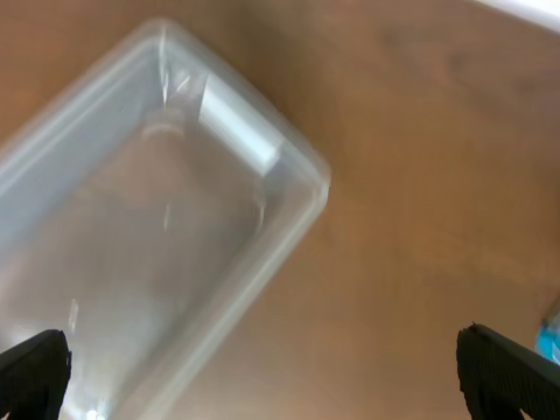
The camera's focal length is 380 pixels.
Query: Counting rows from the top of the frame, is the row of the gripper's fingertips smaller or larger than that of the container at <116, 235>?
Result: Larger
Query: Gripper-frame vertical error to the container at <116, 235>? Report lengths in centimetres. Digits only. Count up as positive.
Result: -9.9
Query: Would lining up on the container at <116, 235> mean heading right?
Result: No
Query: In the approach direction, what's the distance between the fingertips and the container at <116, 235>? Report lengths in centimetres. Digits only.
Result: 22.7
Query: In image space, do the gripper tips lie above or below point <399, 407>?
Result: Above
